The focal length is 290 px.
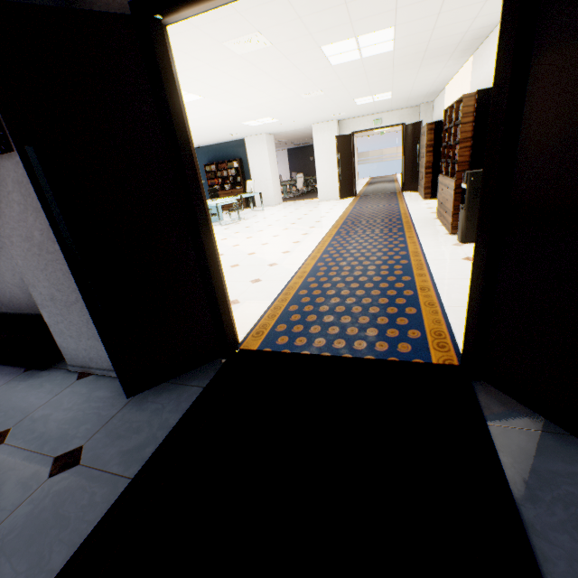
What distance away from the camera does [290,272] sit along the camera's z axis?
180 inches

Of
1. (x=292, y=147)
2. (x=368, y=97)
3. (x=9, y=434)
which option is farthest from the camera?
(x=292, y=147)

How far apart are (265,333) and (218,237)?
5.84 meters

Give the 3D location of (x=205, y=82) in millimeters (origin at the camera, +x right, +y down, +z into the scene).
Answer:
(-1396, -3448, 4828)

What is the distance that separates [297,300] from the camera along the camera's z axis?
11.7ft

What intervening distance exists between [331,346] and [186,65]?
14.1 ft

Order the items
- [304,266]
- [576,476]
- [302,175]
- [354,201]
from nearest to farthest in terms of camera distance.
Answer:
[576,476]
[304,266]
[354,201]
[302,175]

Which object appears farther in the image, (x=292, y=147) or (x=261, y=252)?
(x=292, y=147)

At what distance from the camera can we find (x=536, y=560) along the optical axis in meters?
1.11

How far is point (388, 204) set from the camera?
9414mm

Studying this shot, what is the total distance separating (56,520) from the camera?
1.49 meters

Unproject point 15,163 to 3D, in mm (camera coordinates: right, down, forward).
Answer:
(-1838, -848, 1944)

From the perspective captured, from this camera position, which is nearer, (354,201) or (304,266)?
(304,266)

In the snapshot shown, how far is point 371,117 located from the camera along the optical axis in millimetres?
11250

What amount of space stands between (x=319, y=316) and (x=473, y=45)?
5525mm

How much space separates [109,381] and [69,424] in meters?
0.46

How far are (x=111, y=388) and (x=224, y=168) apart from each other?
12845 millimetres

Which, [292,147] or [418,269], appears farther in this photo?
[292,147]

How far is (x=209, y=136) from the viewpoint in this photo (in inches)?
432

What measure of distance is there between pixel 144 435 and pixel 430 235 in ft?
17.9

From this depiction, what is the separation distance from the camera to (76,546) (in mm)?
1367

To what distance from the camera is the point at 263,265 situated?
5078 millimetres

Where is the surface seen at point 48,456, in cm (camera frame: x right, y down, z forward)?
(-156, 109, 188)
